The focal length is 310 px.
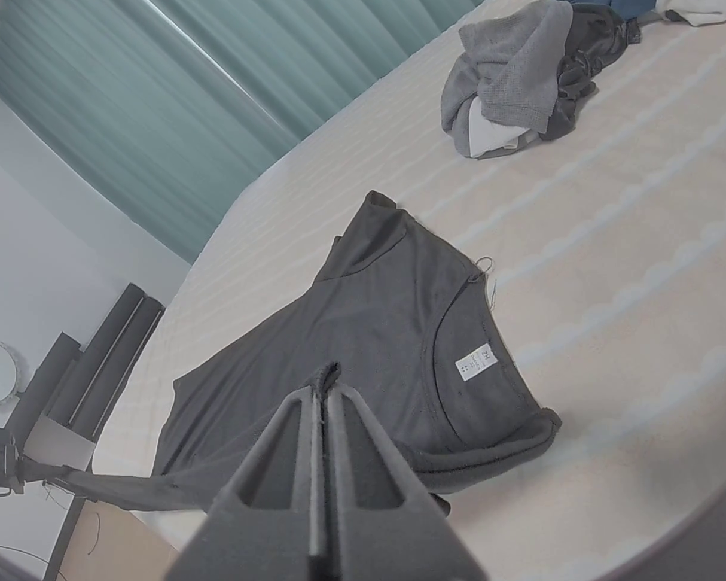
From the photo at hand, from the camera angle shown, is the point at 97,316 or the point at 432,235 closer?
the point at 432,235

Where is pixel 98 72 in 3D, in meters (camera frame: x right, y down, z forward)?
(-1.632, -1.301, 1.170)

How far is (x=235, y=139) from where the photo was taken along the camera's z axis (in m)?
1.615

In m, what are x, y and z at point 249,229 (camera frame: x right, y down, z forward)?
(-0.371, -0.194, 0.957)

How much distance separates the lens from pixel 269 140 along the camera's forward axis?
5.290 feet

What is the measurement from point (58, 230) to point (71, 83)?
1093 millimetres

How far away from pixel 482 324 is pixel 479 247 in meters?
0.091

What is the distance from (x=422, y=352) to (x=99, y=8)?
2.270m

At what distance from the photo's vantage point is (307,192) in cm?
78.9

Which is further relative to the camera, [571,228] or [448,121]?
[448,121]

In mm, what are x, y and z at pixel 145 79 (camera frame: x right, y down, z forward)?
(-1277, -1214, 1266)

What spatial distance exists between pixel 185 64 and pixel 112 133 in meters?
0.819

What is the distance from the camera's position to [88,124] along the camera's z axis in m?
1.427

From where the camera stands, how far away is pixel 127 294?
2.021m

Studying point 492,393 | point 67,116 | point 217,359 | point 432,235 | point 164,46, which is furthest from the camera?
point 67,116

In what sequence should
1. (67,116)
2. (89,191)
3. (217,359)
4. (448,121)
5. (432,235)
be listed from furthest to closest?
(89,191) → (67,116) → (217,359) → (448,121) → (432,235)

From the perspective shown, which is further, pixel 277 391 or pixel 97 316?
pixel 97 316

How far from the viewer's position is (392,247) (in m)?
0.408

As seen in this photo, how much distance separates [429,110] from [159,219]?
7.846ft

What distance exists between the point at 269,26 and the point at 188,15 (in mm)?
457

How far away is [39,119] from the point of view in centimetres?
132.8

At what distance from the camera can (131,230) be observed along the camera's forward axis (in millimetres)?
2124

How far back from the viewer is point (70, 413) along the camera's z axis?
1.462 metres
